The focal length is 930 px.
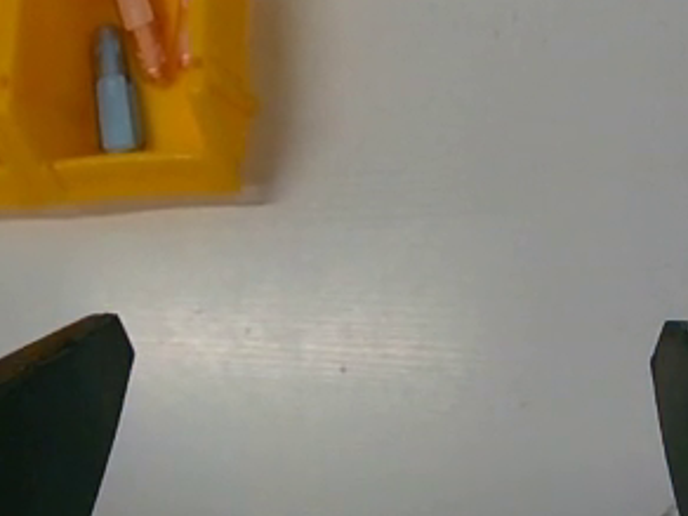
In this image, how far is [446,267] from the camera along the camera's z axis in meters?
0.50

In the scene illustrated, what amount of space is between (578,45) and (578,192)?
8.3cm

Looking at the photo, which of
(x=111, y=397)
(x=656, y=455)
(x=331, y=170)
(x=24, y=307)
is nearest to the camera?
(x=111, y=397)

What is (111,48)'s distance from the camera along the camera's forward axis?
56.6 cm

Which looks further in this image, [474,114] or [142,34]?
[142,34]

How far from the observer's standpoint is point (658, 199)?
472 millimetres

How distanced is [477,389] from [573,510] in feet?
0.25

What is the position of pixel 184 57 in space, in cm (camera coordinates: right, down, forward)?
(-9.4, -12.0, 55.6)

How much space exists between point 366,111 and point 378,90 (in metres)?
0.01

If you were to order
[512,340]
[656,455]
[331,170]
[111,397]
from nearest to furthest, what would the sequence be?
[111,397], [656,455], [512,340], [331,170]

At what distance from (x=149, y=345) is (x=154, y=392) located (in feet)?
0.09

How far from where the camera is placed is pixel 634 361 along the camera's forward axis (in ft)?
1.52

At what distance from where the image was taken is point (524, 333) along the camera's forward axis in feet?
1.58

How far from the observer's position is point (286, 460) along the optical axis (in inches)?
20.01

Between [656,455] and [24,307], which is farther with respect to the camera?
[24,307]

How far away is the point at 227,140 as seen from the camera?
498 mm

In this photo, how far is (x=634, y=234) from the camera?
1.551 feet

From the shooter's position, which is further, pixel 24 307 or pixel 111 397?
pixel 24 307

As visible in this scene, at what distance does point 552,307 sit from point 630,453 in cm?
8.3

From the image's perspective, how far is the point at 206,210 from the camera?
54.5cm

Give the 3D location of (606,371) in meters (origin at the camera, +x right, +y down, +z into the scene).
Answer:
(0.135, 0.058, 0.467)

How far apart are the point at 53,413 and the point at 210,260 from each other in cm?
41.6

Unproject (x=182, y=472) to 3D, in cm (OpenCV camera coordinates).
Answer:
(-8.8, 11.8, 52.4)
